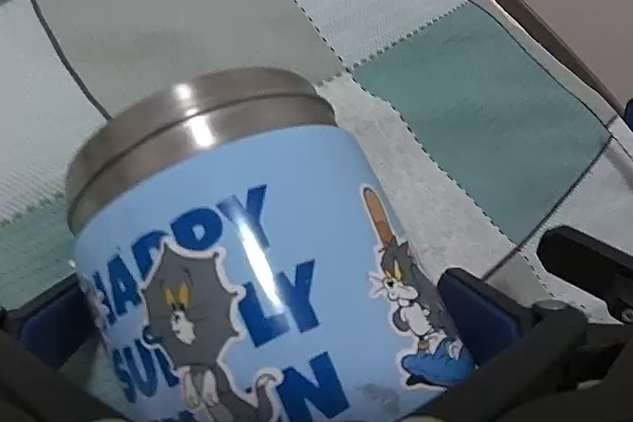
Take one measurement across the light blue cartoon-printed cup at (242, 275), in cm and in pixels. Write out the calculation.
True size ≈ 6.6 cm
Edges: (106, 344), (388, 203)
Size in the image = √((388 − 106)² + (344 − 203)²) = 315 px
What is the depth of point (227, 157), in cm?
10.0
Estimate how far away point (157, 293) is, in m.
0.10
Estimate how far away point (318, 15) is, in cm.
23.1
